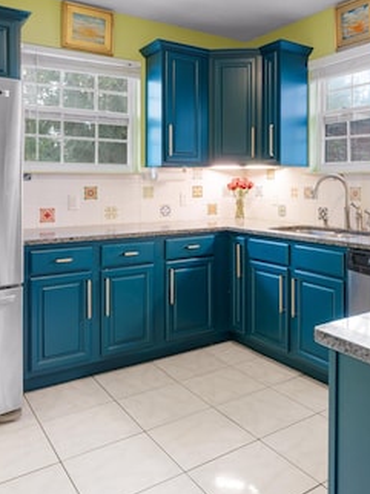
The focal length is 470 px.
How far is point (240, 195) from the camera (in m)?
4.062
